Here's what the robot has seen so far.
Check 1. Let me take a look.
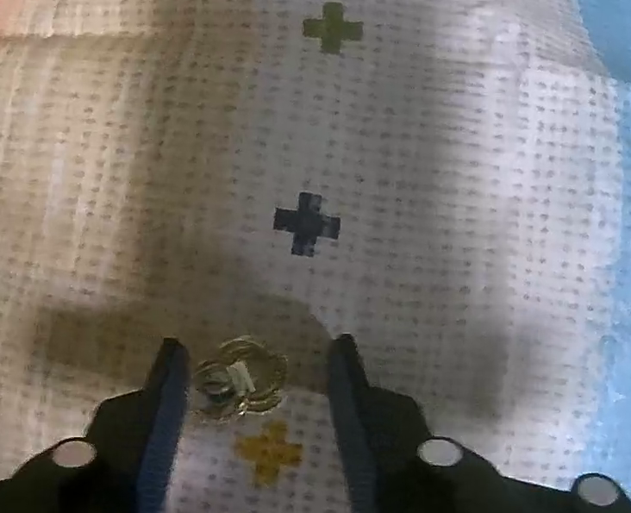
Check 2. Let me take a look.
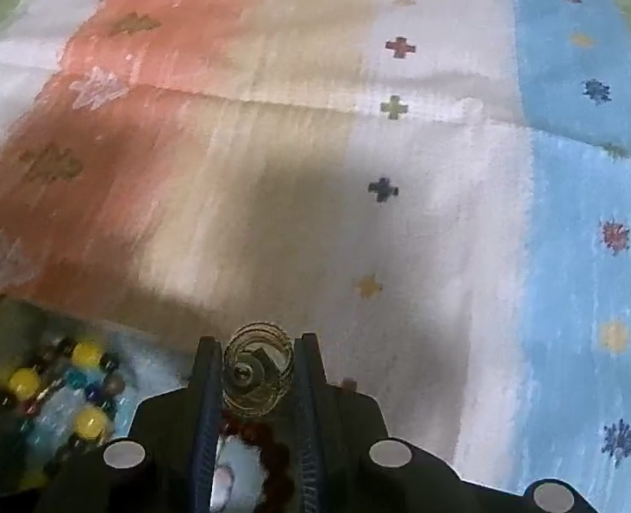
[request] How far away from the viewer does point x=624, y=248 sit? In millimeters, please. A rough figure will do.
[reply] 266 mm
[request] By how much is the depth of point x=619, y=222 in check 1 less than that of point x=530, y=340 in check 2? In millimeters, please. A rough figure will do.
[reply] 112 mm
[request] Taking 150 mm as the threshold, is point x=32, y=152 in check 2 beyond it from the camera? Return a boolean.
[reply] True
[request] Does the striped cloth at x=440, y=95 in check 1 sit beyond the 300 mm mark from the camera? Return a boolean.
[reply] False
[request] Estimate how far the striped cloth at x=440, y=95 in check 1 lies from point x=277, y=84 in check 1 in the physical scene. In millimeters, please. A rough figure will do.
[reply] 44 mm
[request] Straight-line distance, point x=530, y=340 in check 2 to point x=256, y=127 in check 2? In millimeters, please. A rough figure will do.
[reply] 190 mm
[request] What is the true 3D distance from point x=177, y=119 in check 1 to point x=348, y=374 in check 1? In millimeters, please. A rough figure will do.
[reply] 79 mm
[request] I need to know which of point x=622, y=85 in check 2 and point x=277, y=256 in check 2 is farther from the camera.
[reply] Point x=622, y=85 in check 2
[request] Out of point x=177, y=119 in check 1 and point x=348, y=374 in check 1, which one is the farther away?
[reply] Point x=177, y=119 in check 1
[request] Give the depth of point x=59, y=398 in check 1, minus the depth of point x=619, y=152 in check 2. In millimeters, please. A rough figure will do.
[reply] -175 mm
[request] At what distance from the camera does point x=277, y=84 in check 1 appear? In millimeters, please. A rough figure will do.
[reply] 136 mm
